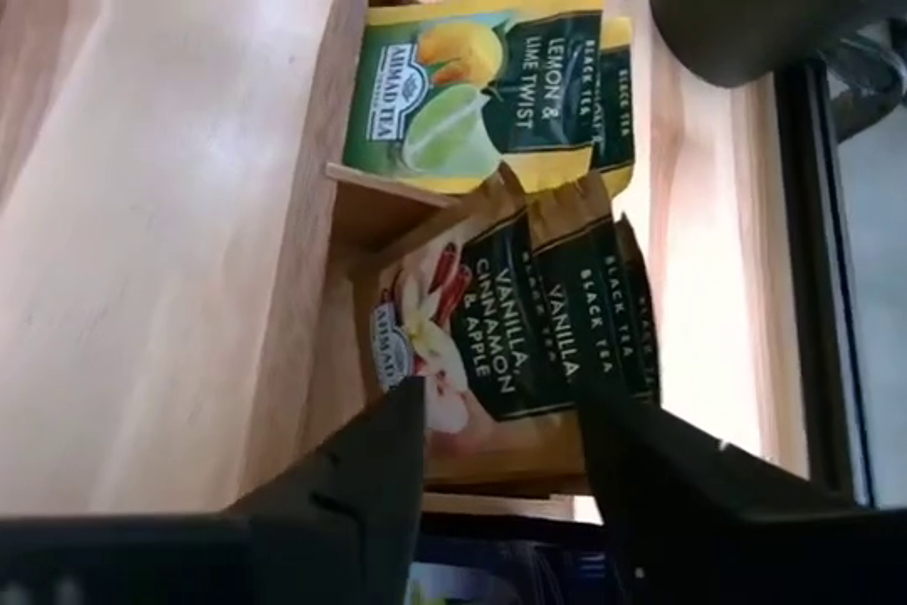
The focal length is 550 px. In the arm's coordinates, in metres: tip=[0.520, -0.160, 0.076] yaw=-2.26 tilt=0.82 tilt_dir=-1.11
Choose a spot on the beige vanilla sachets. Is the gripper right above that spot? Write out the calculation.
Beige vanilla sachets: at (499, 328)
Going straight down, the gripper lands at: (475, 409)
Gap right in the image: about 0.004 m
Gap up in the image: about 0.017 m
Image right, in the arm's axes = (cos(yaw), sin(yaw)) = (cos(-2.26), sin(-2.26)) = (-0.636, -0.772)
Image up, in the arm's axes = (-sin(yaw), cos(yaw)) = (0.772, -0.636)
Move = gap right * image right + gap up * image up = 0.004 * (-0.636, -0.772) + 0.017 * (0.772, -0.636) = (0.011, -0.014) m
Goal = tip + move = (0.520, -0.160) + (0.011, -0.014) = (0.531, -0.174) m
Length of the move = sqrt(0.011^2 + (-0.014)^2) = 0.018 m
Lined up (within 0.02 m)? 0.018 < 0.02, so yes
